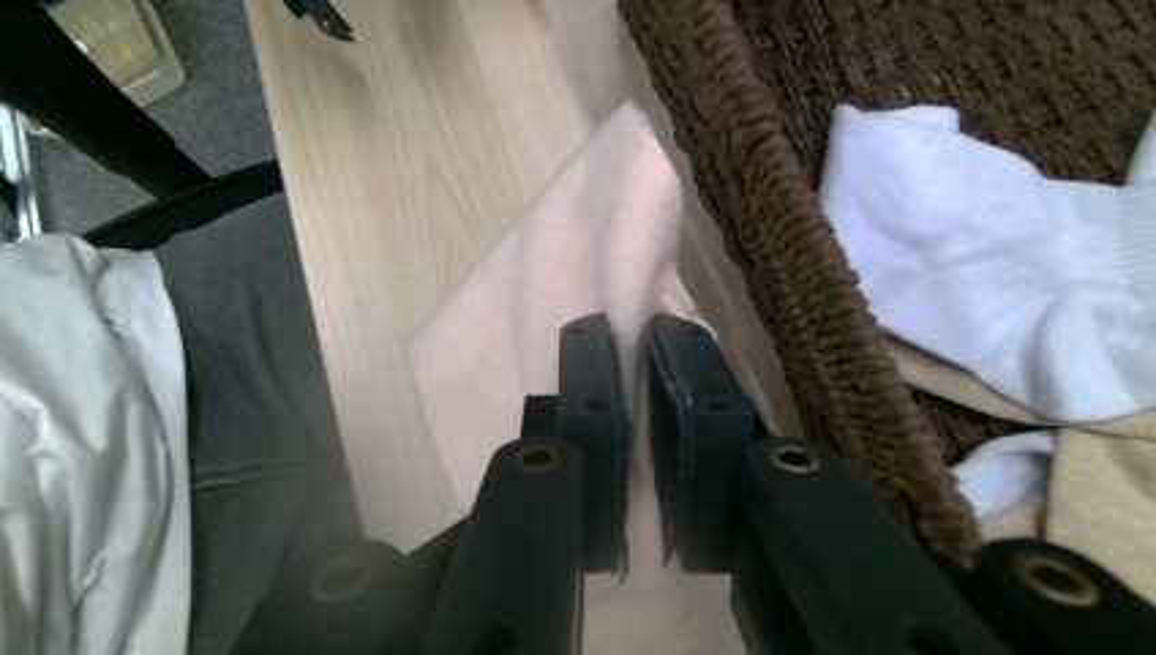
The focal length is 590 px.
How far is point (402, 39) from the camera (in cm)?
29.1
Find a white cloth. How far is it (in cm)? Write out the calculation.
Location: (1001, 252)
Opposite edges: (956, 361), (1030, 164)
Size in pixels = sqrt((1030 - 956)**2 + (361 - 164)**2) = 210 px
True size ~ 7.7 cm
Distance from the camera = focal length * true size / size in pixels = 590 * 7.7 / 210 = 21.6 cm
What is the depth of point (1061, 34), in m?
0.231
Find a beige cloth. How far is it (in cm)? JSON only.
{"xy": [1097, 519], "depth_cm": 17.7}
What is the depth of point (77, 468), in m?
0.277
